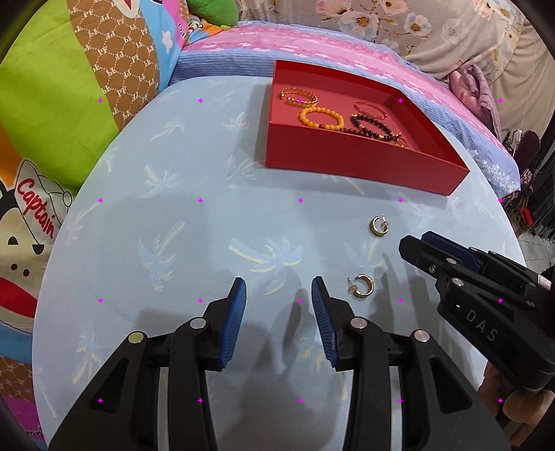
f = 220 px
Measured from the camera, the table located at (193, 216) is 16.2 centimeters away.
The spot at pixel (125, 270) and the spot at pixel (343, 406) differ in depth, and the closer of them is the spot at pixel (343, 406).
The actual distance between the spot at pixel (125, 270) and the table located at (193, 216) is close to 7.0 centimeters.
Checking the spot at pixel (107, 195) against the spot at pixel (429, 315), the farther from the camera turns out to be the spot at pixel (107, 195).
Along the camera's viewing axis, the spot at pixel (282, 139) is 16.9 centimeters out.
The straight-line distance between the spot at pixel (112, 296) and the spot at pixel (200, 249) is 7.9 centimeters.
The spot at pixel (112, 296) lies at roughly 11.6 centimeters from the camera.
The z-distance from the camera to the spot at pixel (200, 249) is 14.7 centimeters.
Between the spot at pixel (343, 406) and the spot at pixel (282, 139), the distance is 20.4 centimeters.
